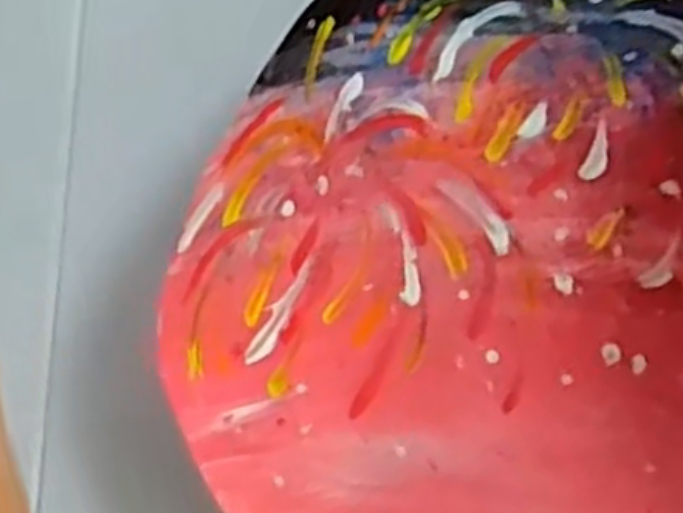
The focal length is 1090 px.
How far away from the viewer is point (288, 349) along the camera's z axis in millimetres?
454

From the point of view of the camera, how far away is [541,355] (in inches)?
18.86

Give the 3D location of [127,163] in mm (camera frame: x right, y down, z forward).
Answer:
(-95, -41, 477)

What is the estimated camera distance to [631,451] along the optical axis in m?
0.473

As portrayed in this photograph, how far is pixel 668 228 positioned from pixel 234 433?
195 mm

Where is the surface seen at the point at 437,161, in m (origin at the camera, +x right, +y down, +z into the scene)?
(0.039, -0.039, 0.466)

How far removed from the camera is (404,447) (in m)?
0.480

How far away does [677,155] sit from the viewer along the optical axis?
1.510 ft

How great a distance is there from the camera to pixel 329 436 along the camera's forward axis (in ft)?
1.549

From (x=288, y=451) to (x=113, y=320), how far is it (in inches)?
4.01

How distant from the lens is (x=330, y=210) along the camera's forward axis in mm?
450

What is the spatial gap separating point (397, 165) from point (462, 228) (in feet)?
0.129

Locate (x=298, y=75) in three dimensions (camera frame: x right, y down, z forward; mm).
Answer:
(-17, -69, 417)

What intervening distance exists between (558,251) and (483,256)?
0.030 metres

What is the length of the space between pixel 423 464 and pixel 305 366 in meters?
0.071

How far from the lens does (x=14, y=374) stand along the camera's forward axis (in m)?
0.488

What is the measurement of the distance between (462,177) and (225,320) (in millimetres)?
118

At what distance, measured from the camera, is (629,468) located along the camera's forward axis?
474 millimetres
